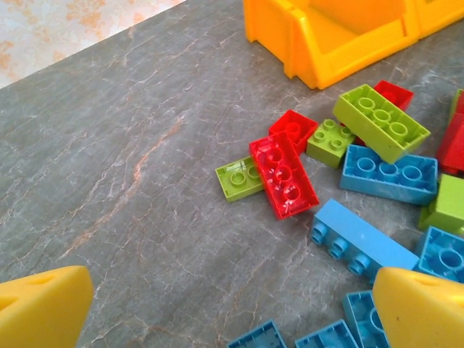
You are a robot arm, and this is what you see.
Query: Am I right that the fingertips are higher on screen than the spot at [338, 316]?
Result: Yes.
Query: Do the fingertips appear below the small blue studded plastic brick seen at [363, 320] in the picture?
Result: No.
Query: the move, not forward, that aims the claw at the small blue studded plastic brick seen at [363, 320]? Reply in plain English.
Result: The offset is 0.080 m right and 0.082 m down.
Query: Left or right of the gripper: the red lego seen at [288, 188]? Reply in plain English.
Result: Right, as far as I can tell.
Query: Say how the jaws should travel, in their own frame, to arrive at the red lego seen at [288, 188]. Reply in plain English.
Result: Measured from the fingertips in the end effector's frame, the red lego seen at [288, 188] lies 0.043 m right, 0.033 m down and 0.124 m forward.
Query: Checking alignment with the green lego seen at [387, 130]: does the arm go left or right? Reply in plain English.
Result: Right, judging by the image.
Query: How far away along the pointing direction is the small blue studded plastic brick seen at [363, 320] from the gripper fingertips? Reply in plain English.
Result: Around 0.047 m to go.
